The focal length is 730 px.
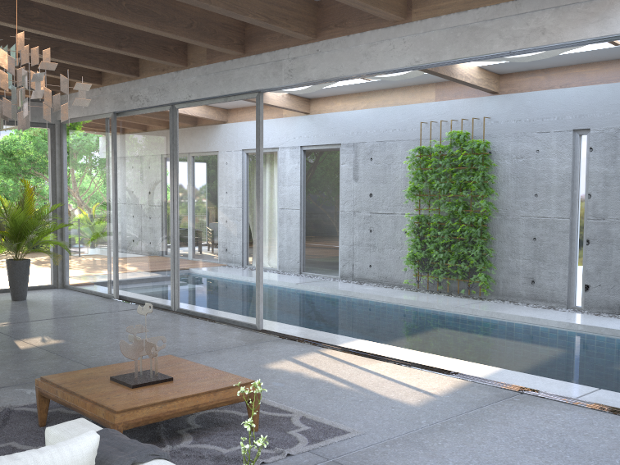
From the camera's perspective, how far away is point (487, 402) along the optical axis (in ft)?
18.1

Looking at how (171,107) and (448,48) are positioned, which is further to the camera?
(171,107)

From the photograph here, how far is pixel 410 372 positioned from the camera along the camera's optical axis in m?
6.45

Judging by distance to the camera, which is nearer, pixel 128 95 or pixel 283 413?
pixel 283 413

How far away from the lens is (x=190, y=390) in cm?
457

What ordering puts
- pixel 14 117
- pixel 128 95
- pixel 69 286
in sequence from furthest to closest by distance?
pixel 69 286, pixel 128 95, pixel 14 117

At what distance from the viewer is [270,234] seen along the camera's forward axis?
48.9 feet

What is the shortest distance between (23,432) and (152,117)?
5981 mm

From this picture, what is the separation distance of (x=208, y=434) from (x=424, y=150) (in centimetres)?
761

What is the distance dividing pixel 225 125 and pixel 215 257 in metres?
1.62

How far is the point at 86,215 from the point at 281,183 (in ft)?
14.0

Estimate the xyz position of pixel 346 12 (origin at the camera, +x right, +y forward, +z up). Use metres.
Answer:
(0.35, 7.03, 2.11)

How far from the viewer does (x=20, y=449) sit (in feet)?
14.8

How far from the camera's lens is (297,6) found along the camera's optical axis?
716cm

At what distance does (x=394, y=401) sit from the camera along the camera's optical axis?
555cm

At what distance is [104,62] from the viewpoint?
9615mm

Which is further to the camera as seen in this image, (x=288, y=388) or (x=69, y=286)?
(x=69, y=286)

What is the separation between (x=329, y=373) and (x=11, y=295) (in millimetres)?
6205

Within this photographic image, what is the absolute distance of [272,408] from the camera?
534 centimetres

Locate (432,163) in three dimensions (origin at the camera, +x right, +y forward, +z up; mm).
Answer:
(1916, 11320, 1075)

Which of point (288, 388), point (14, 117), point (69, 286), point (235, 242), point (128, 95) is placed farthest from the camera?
point (69, 286)

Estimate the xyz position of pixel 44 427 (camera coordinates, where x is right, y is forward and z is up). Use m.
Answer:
(-1.78, 4.92, -1.31)

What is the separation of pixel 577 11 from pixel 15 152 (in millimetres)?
9137
